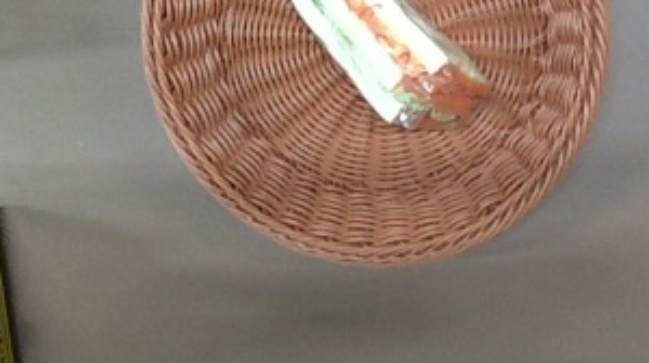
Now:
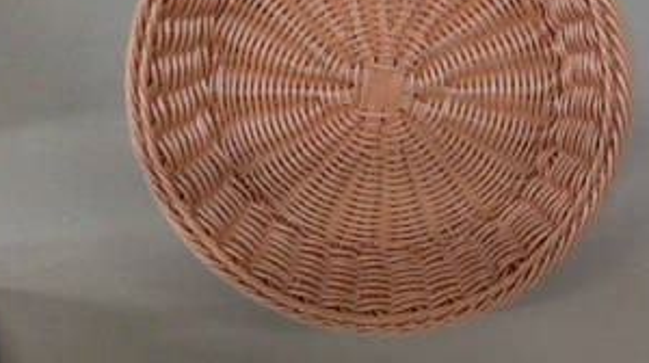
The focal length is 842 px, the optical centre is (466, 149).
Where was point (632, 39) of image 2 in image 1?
[617, 3]
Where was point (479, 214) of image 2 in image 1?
[463, 160]
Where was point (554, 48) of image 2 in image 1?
[542, 7]
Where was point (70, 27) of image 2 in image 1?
out of view
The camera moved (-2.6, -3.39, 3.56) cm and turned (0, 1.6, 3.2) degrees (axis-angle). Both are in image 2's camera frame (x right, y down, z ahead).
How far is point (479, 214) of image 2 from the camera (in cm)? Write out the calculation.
Same point in image 1: (463, 160)
Lens distortion: small
Corrected for the turn = (463, 160) rotated by (0, -1.6, -3.2) degrees = (440, 161)
Shift in y = 161 − 214 = -53 px
Pixels from centre = 161 − 149 = 12 px
Depth = (focal length × move down − pixels from centre × move ahead) / shift = (842 × (-3.39) − 12 × 3.56) / (-53) = (-2854.38 − 42.72) / (-53) = -2897.1 / (-53) = 54.7 cm
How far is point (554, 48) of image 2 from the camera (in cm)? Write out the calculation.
Same point in image 1: (542, 7)
Lens distortion: small
Corrected for the turn = (542, 7) rotated by (0, -1.6, -3.2) degrees = (510, 4)
Shift in x = 510 − 554 = -44 px
Pixels from centre = 510 − 466 = 44 px
Depth = (focal length × move right − pixels from centre × move ahead) / shift = (842 × (-2.6) − 44 × 3.56) / (-44) = (-2189.2 − 156.64) / (-44) = -2345.84 / (-44) = 53.3 cm
